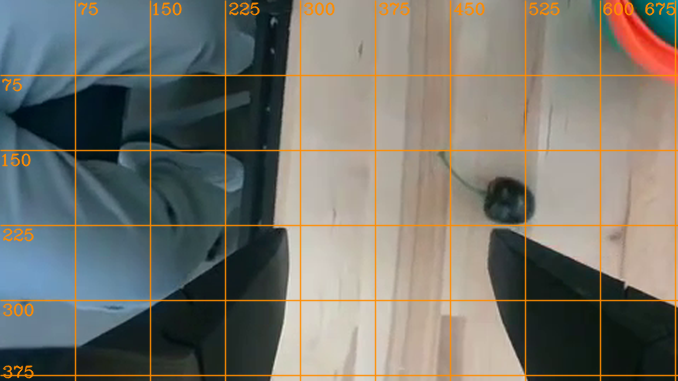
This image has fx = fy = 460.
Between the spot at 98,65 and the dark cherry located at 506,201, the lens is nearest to the dark cherry located at 506,201.
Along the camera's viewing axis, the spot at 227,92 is 97.9 centimetres out.
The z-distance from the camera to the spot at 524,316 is 9.0 centimetres.
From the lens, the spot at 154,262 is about 63.5 centimetres away.
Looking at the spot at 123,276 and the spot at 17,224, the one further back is the spot at 123,276.
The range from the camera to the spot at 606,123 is 22.8 centimetres.
